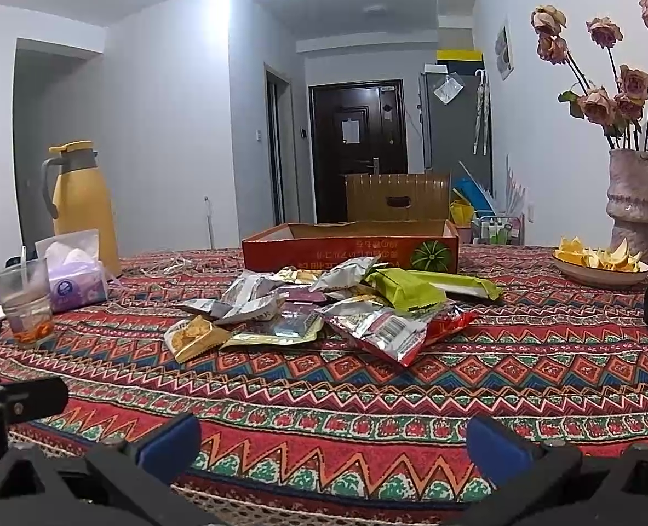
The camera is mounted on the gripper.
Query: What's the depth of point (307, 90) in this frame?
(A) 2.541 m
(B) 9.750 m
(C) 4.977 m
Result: C
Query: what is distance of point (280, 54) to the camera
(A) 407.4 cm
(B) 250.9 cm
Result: A
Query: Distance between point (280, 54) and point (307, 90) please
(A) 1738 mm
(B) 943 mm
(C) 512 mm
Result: B
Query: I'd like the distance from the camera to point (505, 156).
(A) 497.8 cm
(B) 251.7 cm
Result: B
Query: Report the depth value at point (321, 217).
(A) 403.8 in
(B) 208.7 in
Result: B
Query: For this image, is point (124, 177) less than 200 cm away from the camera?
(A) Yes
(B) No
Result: B
